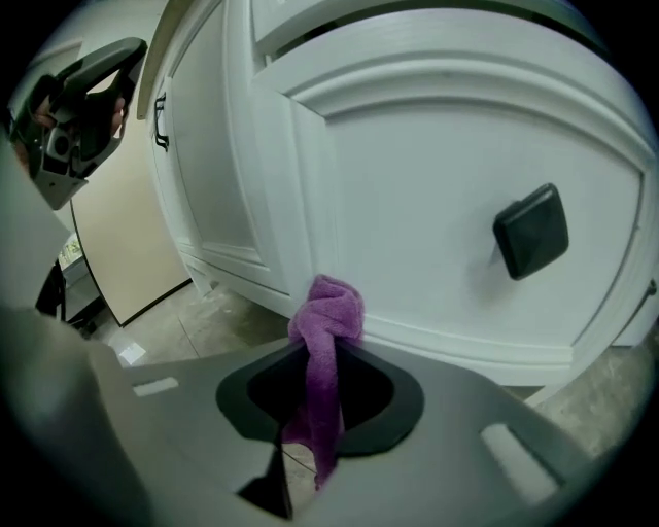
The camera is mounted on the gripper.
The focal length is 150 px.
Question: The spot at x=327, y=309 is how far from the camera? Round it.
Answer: 10 centimeters

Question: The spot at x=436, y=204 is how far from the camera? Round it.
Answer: 8 centimeters

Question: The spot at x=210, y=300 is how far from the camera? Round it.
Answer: 55 centimeters

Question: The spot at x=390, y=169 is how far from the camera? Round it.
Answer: 8 centimeters

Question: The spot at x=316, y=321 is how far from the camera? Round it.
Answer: 10 centimeters

